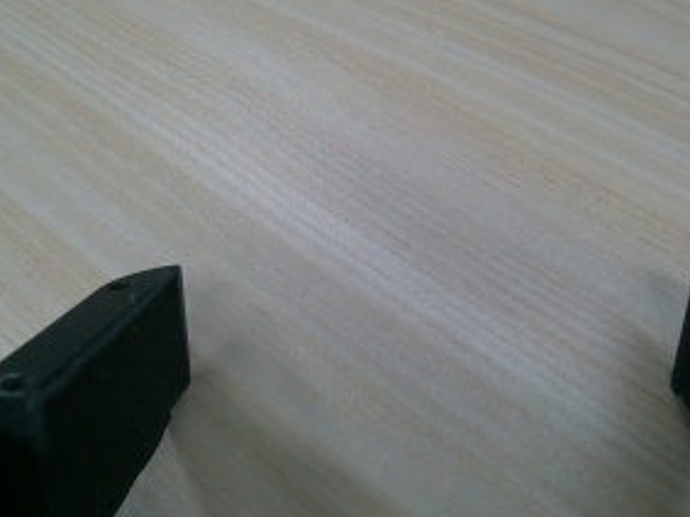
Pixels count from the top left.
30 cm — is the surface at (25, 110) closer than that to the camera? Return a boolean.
true
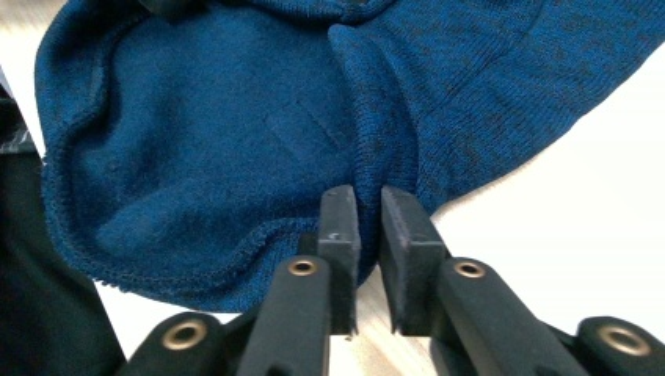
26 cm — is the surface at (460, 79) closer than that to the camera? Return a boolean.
true
